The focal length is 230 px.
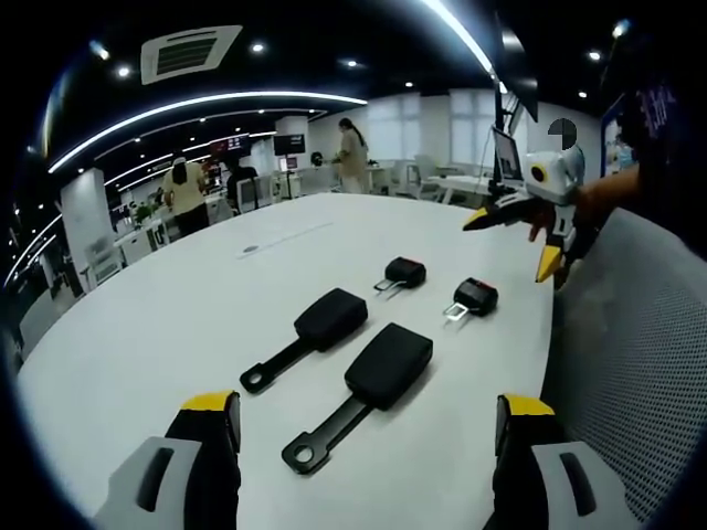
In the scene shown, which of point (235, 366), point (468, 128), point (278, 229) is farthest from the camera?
point (468, 128)

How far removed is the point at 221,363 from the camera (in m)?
0.219

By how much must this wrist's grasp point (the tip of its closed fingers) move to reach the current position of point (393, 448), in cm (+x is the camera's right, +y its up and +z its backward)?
(1.9, -6.6, -2.8)

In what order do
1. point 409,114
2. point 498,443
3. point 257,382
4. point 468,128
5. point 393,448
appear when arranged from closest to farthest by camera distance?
point 498,443, point 393,448, point 257,382, point 468,128, point 409,114

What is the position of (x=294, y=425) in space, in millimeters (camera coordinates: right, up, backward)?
(-58, -119, -163)

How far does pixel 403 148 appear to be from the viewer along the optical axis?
428.5 centimetres

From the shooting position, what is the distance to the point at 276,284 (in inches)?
14.32

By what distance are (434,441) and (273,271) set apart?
37.0 centimetres

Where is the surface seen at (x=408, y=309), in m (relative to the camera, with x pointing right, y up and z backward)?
(0.055, -0.034, -0.290)

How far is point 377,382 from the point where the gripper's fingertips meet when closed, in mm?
63

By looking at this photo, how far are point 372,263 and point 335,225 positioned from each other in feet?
0.845

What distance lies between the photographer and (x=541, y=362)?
0.619ft

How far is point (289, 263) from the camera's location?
1.410 feet

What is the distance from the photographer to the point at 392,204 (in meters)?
0.807

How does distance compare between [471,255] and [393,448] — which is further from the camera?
[471,255]

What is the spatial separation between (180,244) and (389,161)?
4831mm

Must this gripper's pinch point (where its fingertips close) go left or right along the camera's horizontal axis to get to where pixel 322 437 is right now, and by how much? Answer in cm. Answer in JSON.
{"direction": "left", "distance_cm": 3.6}

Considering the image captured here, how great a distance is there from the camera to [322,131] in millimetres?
5408

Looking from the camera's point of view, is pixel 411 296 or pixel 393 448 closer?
pixel 393 448

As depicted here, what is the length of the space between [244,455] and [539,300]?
404 mm

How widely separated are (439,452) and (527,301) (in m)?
0.251

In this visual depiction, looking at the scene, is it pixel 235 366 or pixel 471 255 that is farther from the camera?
pixel 471 255

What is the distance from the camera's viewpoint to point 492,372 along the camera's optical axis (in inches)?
7.61

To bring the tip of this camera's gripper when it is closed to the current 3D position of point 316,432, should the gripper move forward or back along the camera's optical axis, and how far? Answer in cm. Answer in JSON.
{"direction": "forward", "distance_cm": 3.8}

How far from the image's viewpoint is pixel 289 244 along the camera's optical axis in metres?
0.520

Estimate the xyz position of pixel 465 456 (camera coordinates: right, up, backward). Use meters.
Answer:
(0.076, -0.130, -0.128)

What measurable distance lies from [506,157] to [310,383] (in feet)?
3.248
